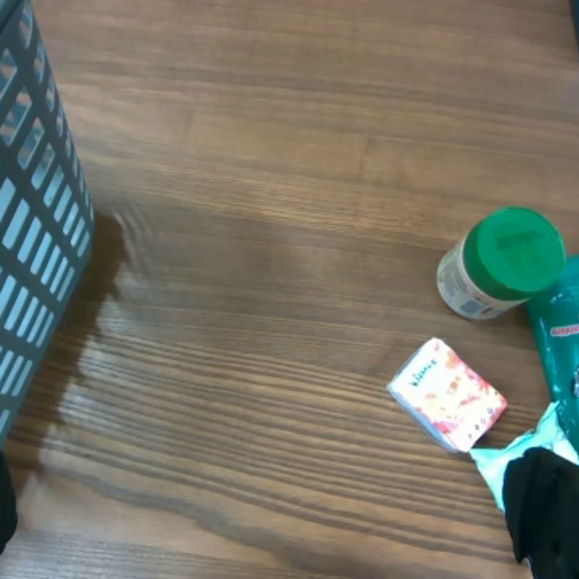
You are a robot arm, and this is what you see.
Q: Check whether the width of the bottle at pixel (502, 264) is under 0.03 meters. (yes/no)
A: No.
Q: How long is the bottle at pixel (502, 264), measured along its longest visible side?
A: 0.099 meters.
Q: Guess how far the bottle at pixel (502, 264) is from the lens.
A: 0.367 meters.
